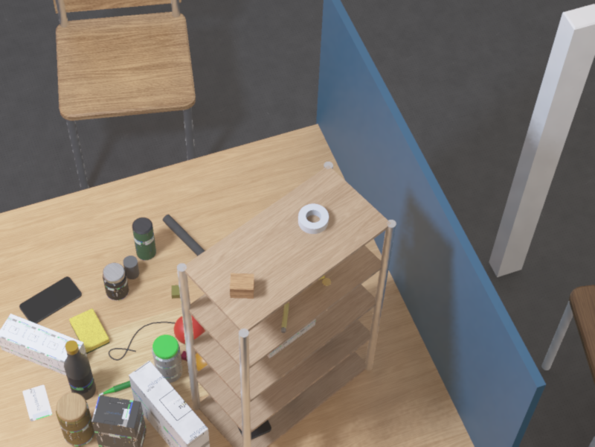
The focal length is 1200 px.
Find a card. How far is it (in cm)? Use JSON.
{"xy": [37, 403], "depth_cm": 294.9}
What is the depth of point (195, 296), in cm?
312.8
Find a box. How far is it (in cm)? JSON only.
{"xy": [167, 409], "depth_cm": 277.3}
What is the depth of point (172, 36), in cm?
406.2
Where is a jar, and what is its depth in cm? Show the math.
Pixel: (115, 281)
Edges: (104, 283), (126, 279)
Size in the image = √((126 − 104)² + (283 − 279)²) = 22 px
Real size ≈ 5.6 cm
Depth = focal length × real size ÷ size in the image = 1200 × 5.6 ÷ 22 = 305.5 cm
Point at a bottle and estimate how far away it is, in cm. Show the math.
Pixel: (79, 371)
Edges: (66, 373), (90, 366)
Size in the image = √((90 − 66)² + (373 − 366)²) = 25 px
Real size ≈ 5.7 cm
Depth = focal length × real size ÷ size in the image = 1200 × 5.7 ÷ 25 = 273.6 cm
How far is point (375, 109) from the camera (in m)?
2.898
